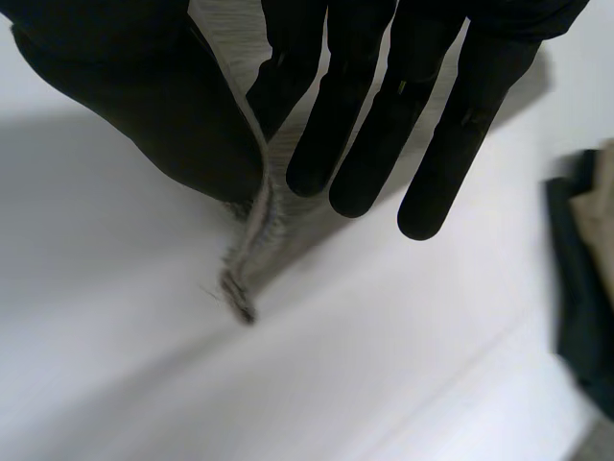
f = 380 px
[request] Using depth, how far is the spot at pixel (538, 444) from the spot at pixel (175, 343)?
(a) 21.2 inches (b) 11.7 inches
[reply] (b) 11.7 inches
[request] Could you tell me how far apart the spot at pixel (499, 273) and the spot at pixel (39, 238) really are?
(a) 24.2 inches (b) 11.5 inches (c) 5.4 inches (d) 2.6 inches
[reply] (b) 11.5 inches
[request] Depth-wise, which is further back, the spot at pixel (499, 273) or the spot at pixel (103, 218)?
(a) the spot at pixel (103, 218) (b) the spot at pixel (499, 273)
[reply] (b) the spot at pixel (499, 273)
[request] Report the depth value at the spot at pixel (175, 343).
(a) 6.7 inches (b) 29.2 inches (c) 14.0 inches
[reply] (a) 6.7 inches
